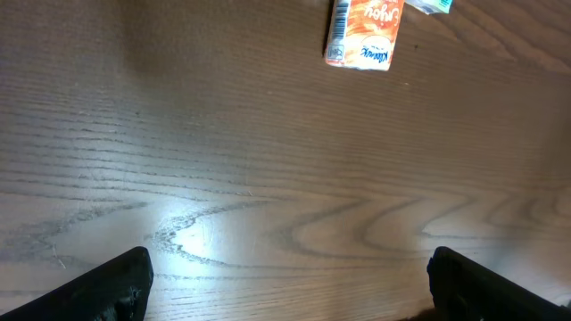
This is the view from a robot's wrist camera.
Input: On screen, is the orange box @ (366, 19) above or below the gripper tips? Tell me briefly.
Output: In the camera image, the orange box @ (366, 19) is above the gripper tips.
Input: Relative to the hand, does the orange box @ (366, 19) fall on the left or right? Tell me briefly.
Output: Right for the orange box.
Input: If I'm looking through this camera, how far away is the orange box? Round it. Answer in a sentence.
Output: The depth is 22 centimeters.
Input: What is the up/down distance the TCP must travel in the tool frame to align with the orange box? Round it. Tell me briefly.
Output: Estimate: 7 centimeters up.
